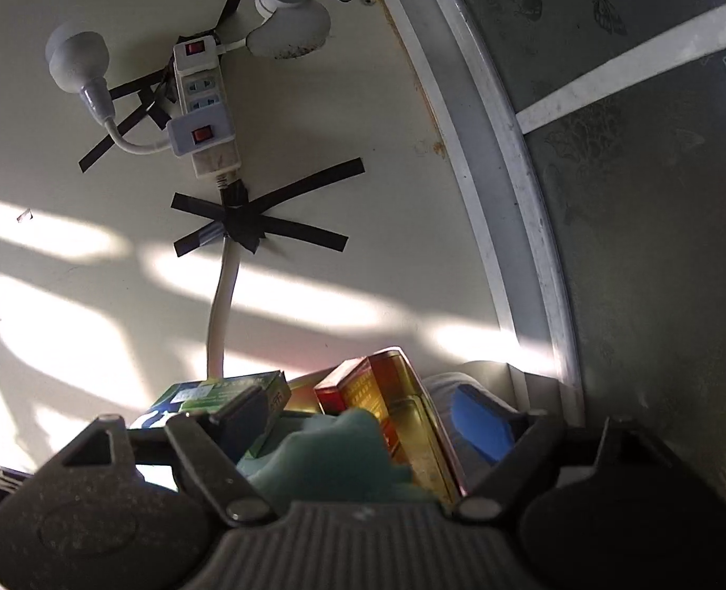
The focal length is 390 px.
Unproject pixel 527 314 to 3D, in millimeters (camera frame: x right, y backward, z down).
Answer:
(191, -427, 22)

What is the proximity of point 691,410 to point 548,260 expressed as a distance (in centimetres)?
21.5

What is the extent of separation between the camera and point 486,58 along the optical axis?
344 millimetres

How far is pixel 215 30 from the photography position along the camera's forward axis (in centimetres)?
39.0

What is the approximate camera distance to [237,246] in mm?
425

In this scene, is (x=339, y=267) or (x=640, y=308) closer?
(x=640, y=308)

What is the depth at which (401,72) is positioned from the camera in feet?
1.393

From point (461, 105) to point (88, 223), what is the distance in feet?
1.543

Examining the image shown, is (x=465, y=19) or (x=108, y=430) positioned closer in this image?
(x=108, y=430)

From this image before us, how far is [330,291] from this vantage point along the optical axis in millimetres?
444

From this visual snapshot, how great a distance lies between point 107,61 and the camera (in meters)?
0.331

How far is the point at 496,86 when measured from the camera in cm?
34.8

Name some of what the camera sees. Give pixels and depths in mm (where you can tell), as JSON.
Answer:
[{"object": "plush toy", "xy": [349, 450]}, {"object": "taped cable", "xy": [228, 266]}, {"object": "power strip", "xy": [202, 113], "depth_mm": 342}, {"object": "dark patterned glass door", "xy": [670, 202]}]

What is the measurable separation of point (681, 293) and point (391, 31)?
436 millimetres

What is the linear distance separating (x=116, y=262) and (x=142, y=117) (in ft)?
0.603

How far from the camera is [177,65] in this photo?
1.071 ft

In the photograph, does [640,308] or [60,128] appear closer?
[640,308]

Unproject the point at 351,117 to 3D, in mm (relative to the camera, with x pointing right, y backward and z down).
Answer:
(-14, -425, -208)
